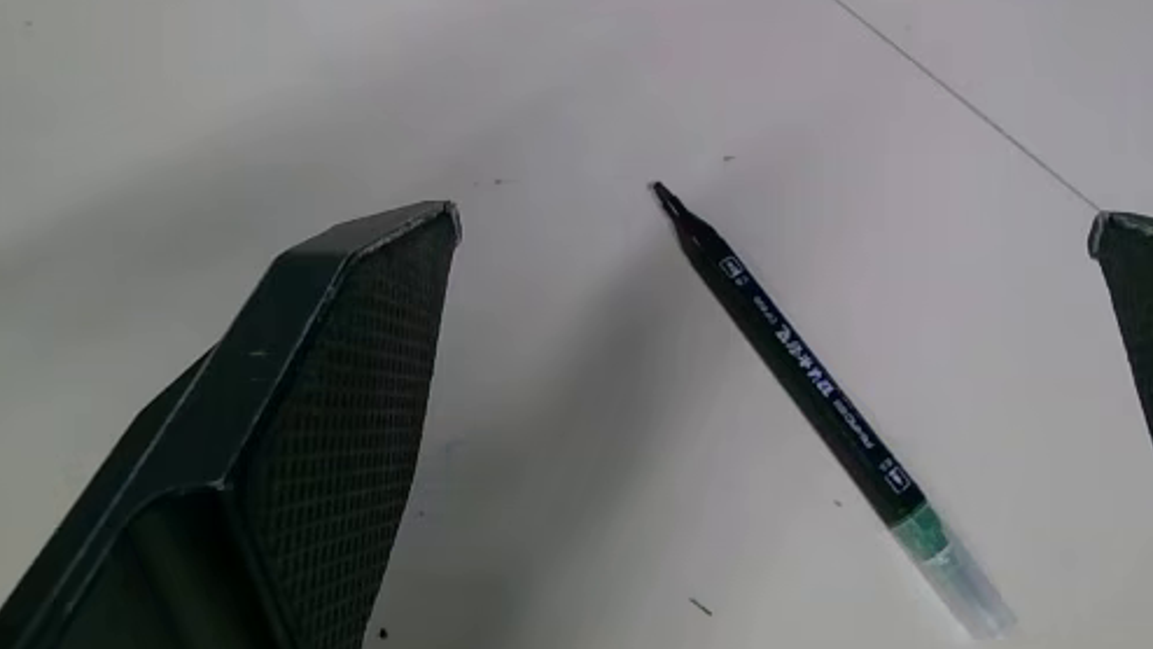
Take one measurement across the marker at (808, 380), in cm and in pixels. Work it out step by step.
Actual size ~ 13.9 cm
Endpoints: (659, 182), (998, 634)
Size in pixels = sqrt((998 - 659)**2 + (634 - 182)**2) = 565 px
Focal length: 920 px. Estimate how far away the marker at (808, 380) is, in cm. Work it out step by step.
Distance = focal length * actual size / size in pixels = 920 * 13.9 / 565 = 22.6 cm
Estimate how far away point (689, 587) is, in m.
0.201
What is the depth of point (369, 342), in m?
0.077
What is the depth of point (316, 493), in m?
0.067
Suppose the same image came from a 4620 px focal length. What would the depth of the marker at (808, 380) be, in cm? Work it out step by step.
Distance = focal length * actual size / size in pixels = 4620 * 13.9 / 565 = 113.7 cm
